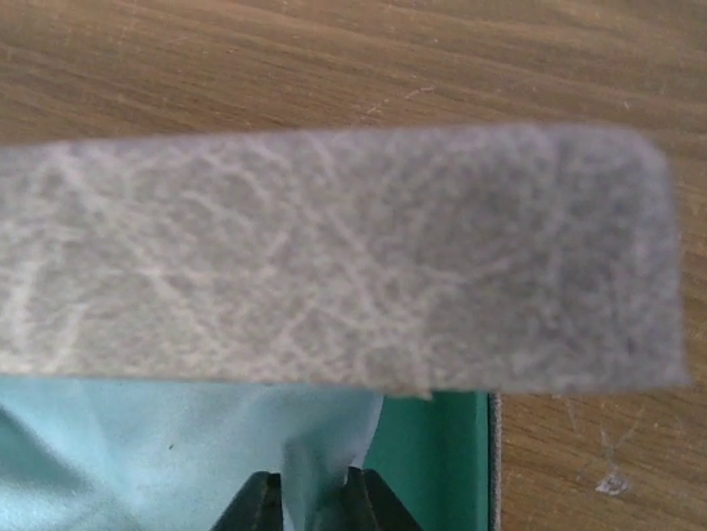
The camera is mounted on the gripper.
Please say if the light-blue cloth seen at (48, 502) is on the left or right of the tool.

Left

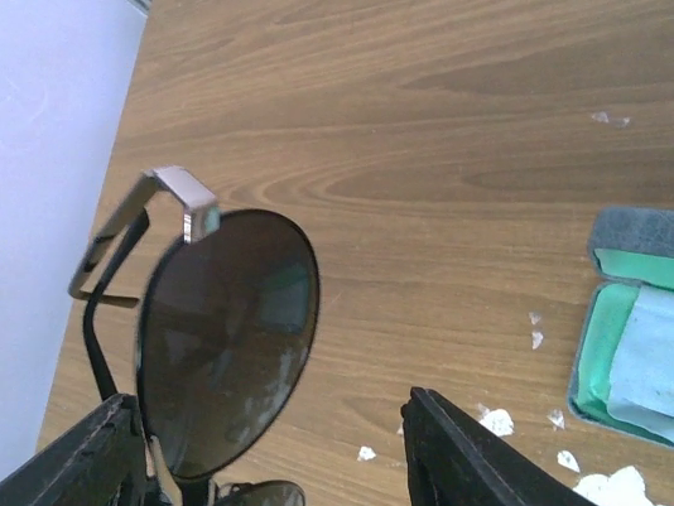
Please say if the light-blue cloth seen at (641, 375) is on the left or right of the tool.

Right

